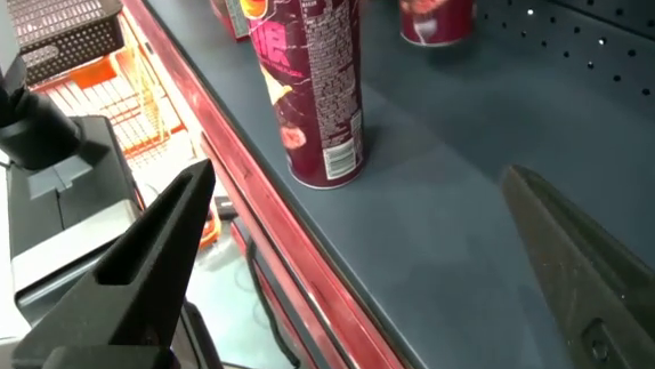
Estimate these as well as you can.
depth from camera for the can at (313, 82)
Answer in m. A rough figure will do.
0.24
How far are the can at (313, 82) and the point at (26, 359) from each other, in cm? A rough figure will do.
20
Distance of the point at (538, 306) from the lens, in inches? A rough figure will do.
9
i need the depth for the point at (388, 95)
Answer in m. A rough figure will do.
0.38
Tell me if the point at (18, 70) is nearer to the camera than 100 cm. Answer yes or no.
Yes.
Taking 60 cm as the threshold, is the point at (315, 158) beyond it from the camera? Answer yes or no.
No.
